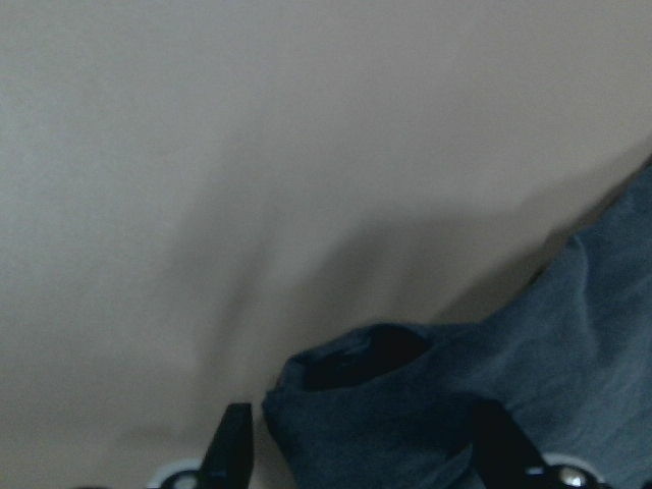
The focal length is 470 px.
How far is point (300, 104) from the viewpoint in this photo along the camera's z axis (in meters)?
0.15

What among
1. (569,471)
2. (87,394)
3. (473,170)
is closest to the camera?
(569,471)

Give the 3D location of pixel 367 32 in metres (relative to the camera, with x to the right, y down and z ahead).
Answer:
(0.013, -0.070, 0.154)

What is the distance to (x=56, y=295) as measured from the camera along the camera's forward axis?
147 mm

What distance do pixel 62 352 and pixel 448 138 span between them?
0.15 meters

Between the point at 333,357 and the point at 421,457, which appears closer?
the point at 421,457

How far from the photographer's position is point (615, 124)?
19.6 centimetres

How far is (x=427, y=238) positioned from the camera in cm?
18.4

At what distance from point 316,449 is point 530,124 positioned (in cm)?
14.5

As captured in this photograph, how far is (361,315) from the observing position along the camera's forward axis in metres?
0.18

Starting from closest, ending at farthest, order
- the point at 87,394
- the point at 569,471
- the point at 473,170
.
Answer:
1. the point at 569,471
2. the point at 87,394
3. the point at 473,170

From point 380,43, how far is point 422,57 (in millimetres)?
16

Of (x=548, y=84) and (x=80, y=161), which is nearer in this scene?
(x=80, y=161)

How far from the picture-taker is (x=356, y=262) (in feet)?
0.58

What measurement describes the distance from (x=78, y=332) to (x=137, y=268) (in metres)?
0.03

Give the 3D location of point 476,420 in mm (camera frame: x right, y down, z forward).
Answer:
(43, 50, 136)

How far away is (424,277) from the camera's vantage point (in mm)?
189

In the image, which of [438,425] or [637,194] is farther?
[637,194]

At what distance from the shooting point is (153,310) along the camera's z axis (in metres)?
0.16

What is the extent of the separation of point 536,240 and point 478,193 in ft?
0.13

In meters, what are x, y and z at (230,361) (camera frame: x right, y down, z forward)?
(-0.035, 0.042, 0.174)

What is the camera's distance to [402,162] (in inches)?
6.77

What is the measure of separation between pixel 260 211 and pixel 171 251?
0.03m
